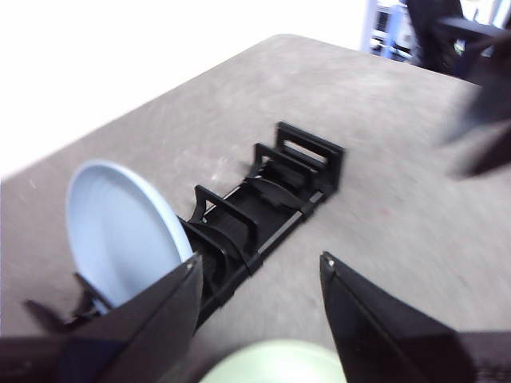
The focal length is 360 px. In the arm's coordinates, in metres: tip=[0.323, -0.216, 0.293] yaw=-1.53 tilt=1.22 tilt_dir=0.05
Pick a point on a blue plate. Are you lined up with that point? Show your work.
Blue plate: at (120, 230)
Where the gripper would land if lowered vertically: below the picture
Offset right in the picture: about -0.158 m
Offset up in the picture: about 0.182 m
Picture right, in the arm's axes = (cos(yaw), sin(yaw)) = (cos(-1.53), sin(-1.53)) = (0.041, -0.999)
Picture up, in the arm's axes = (-sin(yaw), cos(yaw)) = (0.999, 0.041)
Move = offset right * picture right + offset up * picture up = -0.158 * (0.041, -0.999) + 0.182 * (0.999, 0.041) = (0.175, 0.165) m
Goal = tip + move = (0.323, -0.216) + (0.175, 0.165) = (0.498, -0.051) m
Length of the move = sqrt(0.175^2 + 0.165^2) = 0.241 m
Lined up (within 0.02 m)? 0.241 >= 0.02, so no
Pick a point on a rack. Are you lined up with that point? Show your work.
Rack: at (239, 219)
Where the gripper would land if lowered vertically: below the picture
Offset right in the picture: about -0.036 m
Offset up in the picture: about 0.224 m
Picture right, in the arm's axes = (cos(yaw), sin(yaw)) = (cos(-1.53), sin(-1.53)) = (0.041, -0.999)
Picture up, in the arm's axes = (-sin(yaw), cos(yaw)) = (0.999, 0.041)
Move = offset right * picture right + offset up * picture up = -0.036 * (0.041, -0.999) + 0.224 * (0.999, 0.041) = (0.222, 0.045) m
Goal = tip + move = (0.323, -0.216) + (0.222, 0.045) = (0.545, -0.171) m
Length of the move = sqrt(0.222^2 + 0.045^2) = 0.227 m
Lined up (within 0.02 m)? 0.227 >= 0.02, so no
